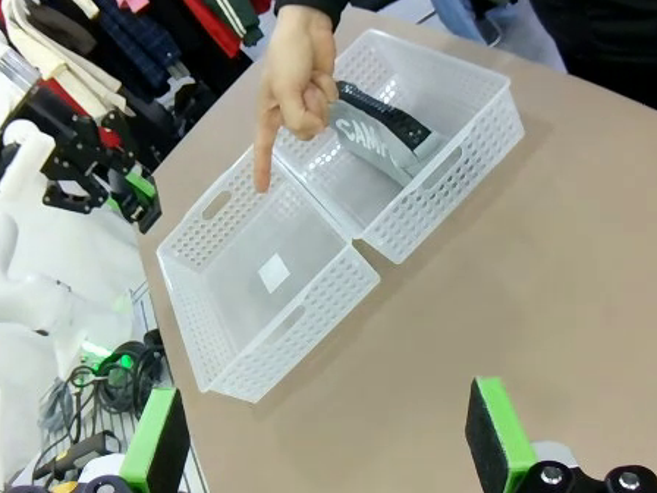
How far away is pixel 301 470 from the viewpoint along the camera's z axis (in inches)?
18.72

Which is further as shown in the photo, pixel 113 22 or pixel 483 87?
pixel 113 22

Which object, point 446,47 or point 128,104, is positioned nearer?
point 446,47

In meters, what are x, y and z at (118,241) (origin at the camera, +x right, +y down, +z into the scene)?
(-0.868, -0.021, 2.087)

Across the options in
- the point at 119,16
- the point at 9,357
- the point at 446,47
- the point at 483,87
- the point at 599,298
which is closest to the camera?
the point at 599,298

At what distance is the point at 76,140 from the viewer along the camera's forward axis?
494 mm

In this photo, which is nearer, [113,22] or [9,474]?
[9,474]

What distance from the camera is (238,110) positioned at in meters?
0.98

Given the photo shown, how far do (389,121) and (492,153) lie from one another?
0.11 meters

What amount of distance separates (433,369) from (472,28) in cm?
196.4

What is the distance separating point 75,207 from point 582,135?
53.8 centimetres

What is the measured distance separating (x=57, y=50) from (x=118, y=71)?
29.0cm

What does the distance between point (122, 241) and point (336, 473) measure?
1.87 meters

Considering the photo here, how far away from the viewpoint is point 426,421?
0.43m

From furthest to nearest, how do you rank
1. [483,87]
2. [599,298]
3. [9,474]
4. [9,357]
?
[9,357], [9,474], [483,87], [599,298]

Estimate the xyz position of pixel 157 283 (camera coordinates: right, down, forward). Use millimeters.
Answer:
(-273, 60, 824)

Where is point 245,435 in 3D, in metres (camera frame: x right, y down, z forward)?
(-0.088, 0.201, 0.542)

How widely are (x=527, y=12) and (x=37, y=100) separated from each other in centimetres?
219.1

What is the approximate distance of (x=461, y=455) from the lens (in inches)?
15.37

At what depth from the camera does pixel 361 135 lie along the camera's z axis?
2.017 feet

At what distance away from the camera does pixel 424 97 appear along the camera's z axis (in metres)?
0.65

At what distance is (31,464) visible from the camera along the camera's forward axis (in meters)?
1.14

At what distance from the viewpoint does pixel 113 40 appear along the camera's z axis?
70.40 inches
